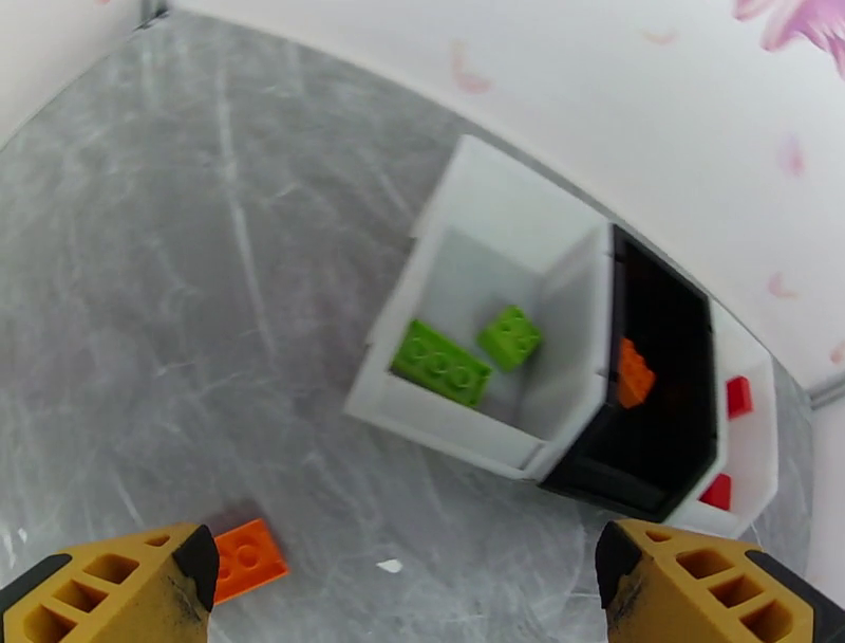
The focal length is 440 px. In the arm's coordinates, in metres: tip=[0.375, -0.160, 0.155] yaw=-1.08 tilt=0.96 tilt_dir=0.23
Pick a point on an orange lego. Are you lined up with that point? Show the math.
Orange lego: pixel (250, 556)
Where the gripper would land if lowered vertically: (316, 534)
Error right in the image ≈ -0.035 m
Error up in the image ≈ -0.015 m
Image right, in the arm's axes = (cos(yaw), sin(yaw)) = (cos(-1.08), sin(-1.08)) = (0.471, -0.882)
Image up, in the arm's axes = (-sin(yaw), cos(yaw)) = (0.882, 0.471)
Move = error right × image right + error up × image up = -0.035 × (0.471, -0.882) + (-0.015) × (0.882, 0.471) = (-0.030, 0.024) m
Target = tip + move = (0.375, -0.160) + (-0.030, 0.024) = (0.345, -0.136) m
Length of the move = √((-0.030)² + 0.024²) = 0.038 m
Lined up (within 0.02 m)? 0.038 ≥ 0.02, so no
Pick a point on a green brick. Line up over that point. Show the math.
Green brick: pixel (511, 337)
Where the gripper would land if lowered vertically: (316, 534)
Error right in the image ≈ 0.115 m
Error up in the image ≈ 0.123 m
Image right, in the arm's axes = (cos(yaw), sin(yaw)) = (cos(-1.08), sin(-1.08)) = (0.471, -0.882)
Image up, in the arm's axes = (-sin(yaw), cos(yaw)) = (0.882, 0.471)
Move = error right × image right + error up × image up = 0.115 × (0.471, -0.882) + 0.123 × (0.882, 0.471) = (0.163, -0.043) m
Target = tip + move = (0.375, -0.160) + (0.163, -0.043) = (0.538, -0.203) m
Length of the move = √(0.163² + (-0.043)²) = 0.169 m
Lined up before moving (within 0.02 m)? 0.169 ≥ 0.02, so no
